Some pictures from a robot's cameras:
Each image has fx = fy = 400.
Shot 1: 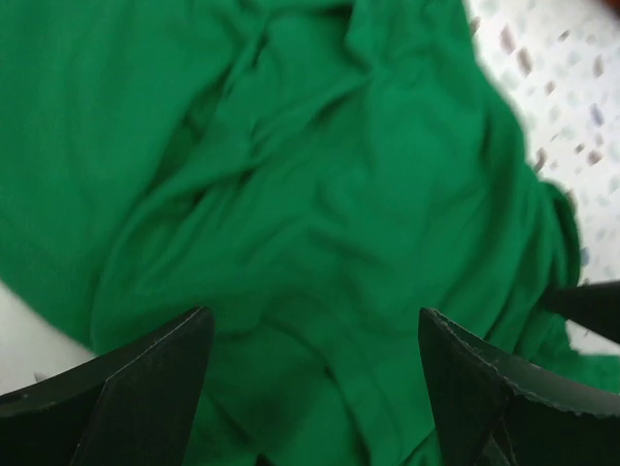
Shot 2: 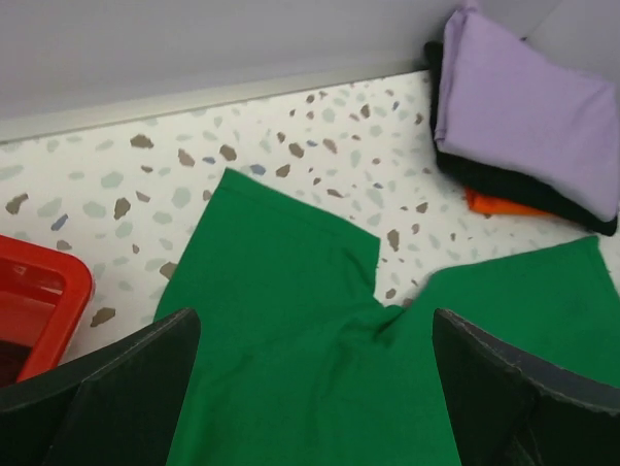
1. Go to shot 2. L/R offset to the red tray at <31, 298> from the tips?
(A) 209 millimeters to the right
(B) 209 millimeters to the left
B
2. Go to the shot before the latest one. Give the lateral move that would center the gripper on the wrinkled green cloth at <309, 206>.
4 millimeters to the left
